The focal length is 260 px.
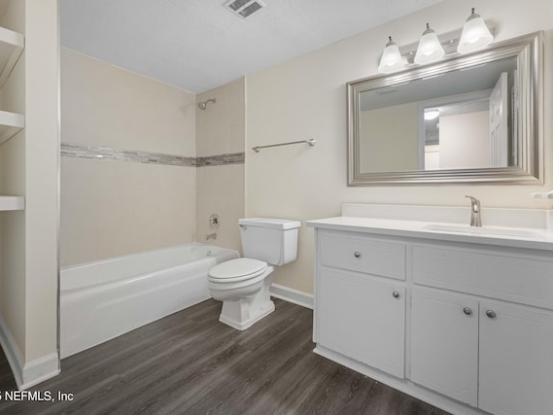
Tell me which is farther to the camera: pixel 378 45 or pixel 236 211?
pixel 236 211

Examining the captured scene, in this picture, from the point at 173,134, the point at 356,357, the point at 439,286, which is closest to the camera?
the point at 439,286

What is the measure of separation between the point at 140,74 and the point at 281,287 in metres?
2.51

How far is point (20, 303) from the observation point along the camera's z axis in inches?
55.2

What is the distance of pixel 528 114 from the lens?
54.4 inches

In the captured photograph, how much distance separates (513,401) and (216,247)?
8.23ft

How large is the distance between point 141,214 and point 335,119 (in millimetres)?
2102

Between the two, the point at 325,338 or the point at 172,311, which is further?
the point at 172,311

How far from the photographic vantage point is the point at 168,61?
7.78 feet

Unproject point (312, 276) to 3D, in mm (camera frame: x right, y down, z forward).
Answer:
(307, 589, 2229)

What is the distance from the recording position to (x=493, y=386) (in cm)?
107

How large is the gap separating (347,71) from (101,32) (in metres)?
1.85

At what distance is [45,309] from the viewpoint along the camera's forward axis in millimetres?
1382

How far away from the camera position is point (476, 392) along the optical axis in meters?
1.10

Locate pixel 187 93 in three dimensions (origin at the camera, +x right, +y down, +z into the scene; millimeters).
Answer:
(-1037, -1317, 3044)

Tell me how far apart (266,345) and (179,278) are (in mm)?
933

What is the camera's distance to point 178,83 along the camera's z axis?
2821 mm

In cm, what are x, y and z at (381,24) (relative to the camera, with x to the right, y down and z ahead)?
(73, -128, 183)

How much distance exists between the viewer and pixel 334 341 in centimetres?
153

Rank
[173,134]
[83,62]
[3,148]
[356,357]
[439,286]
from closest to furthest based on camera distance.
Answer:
[439,286] → [356,357] → [3,148] → [83,62] → [173,134]

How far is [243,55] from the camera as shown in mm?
2261

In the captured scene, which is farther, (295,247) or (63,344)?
(295,247)

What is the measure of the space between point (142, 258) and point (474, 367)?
2680 mm
